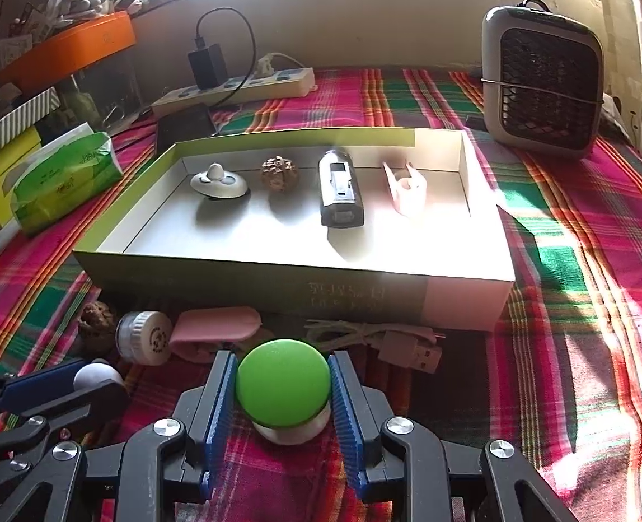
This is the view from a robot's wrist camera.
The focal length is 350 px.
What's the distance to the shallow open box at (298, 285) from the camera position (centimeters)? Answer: About 15.1cm.
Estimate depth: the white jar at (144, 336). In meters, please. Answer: The camera is 0.142m from the white jar at (144, 336).
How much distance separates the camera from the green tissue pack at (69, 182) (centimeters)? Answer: I'd estimate 28.2cm.
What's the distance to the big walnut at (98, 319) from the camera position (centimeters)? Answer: Close to 15.0cm.
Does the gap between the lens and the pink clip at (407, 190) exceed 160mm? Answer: Yes.
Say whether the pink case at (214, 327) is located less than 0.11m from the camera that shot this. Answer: No.
